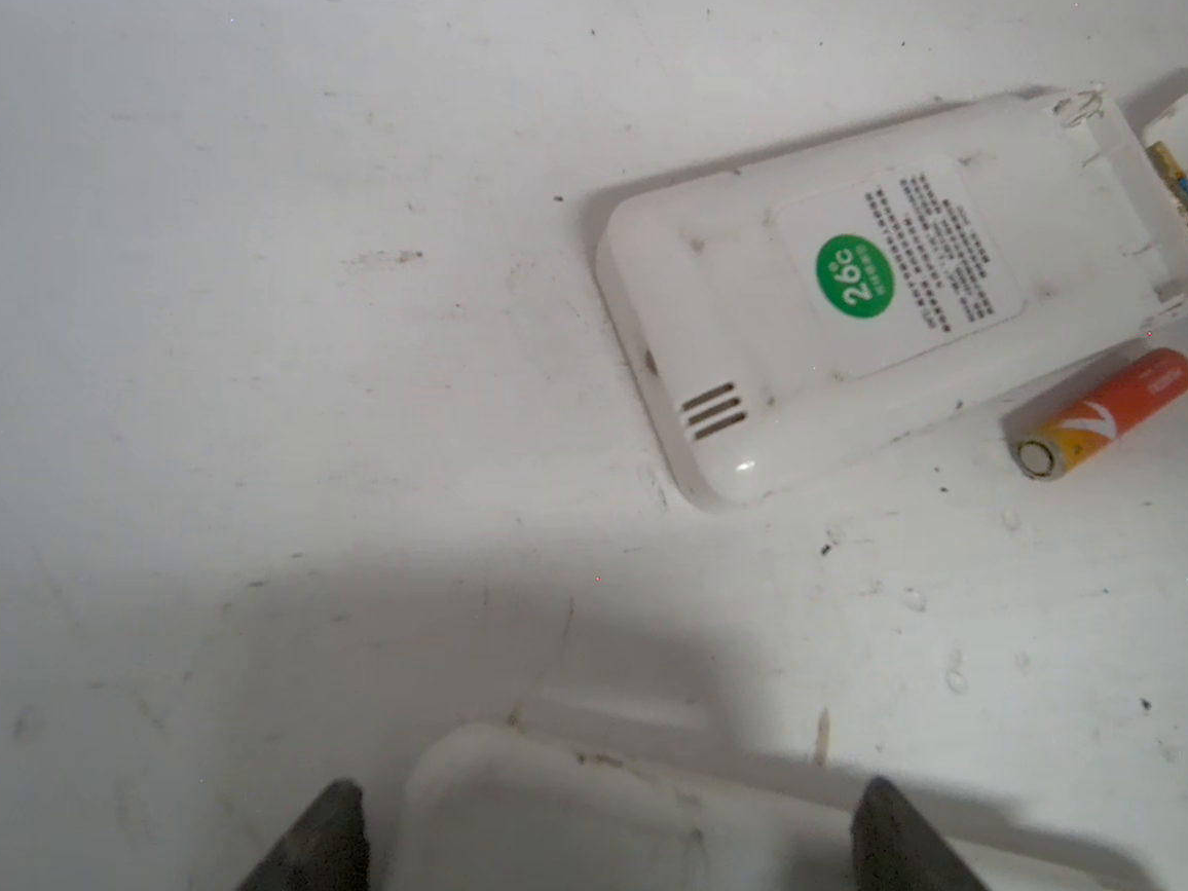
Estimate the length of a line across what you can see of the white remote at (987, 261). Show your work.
Actual size ≈ 5.2 cm
Edges: (936, 114), (1029, 381)
Size in pixels = √((1029 - 936)² + (381 - 114)²) = 283 px
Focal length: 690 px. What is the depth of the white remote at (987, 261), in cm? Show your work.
Distance = focal length × actual size / size in pixels = 690 × 5.2 / 283 = 12.7 cm
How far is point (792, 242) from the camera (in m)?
0.12
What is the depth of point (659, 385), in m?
0.12
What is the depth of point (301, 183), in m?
0.12
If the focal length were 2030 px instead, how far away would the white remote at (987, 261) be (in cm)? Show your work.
Distance = focal length × actual size / size in pixels = 2030 × 5.2 / 283 = 37.3 cm
